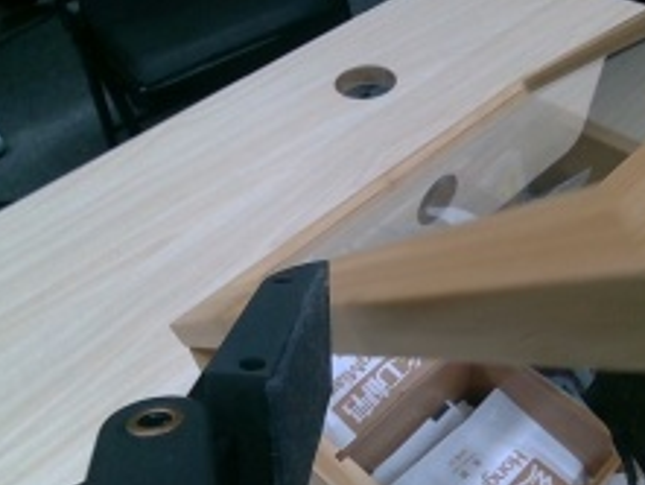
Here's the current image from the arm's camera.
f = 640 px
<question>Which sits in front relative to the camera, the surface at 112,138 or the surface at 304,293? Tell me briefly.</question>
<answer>The surface at 304,293, by the look of it.</answer>
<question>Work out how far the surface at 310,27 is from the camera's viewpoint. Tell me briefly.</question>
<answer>Estimated at 1097 millimeters.</answer>
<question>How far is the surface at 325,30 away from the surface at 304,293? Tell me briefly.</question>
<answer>Looks like 1079 millimeters.</answer>
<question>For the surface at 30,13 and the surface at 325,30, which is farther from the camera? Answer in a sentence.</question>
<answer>I think the surface at 30,13.</answer>
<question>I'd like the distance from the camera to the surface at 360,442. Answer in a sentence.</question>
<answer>Its depth is about 220 millimeters.</answer>
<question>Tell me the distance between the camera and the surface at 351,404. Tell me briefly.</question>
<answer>Approximately 240 millimeters.</answer>
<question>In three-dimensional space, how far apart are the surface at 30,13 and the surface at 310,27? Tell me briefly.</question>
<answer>About 1354 millimeters apart.</answer>
